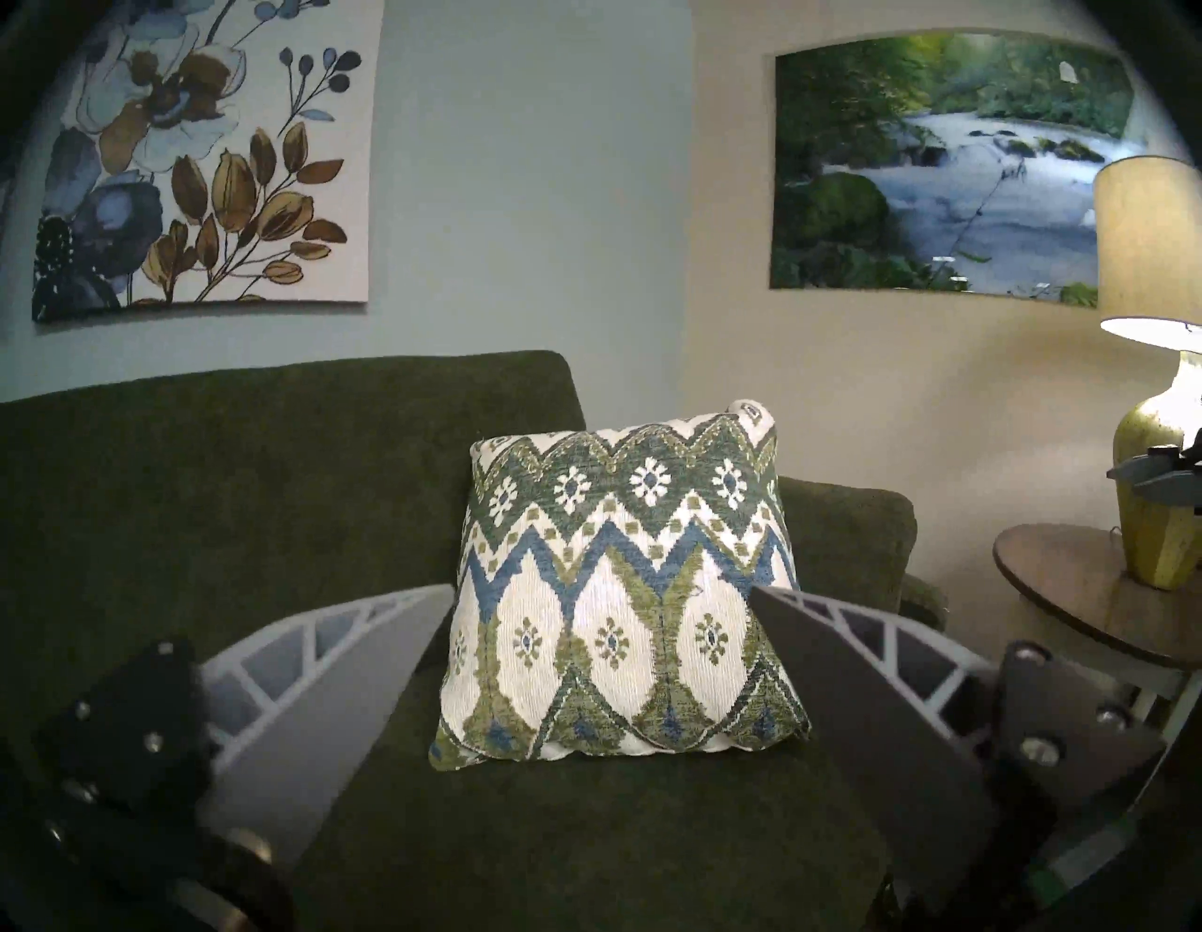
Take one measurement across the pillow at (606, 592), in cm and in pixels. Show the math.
True span ≈ 33.4 cm
Opposite edges: (592, 431), (621, 755)
Span in the image = √((621 − 592)² + (755 − 431)²) = 325 px
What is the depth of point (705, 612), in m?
0.399
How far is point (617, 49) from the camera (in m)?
1.206
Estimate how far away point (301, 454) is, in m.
0.524
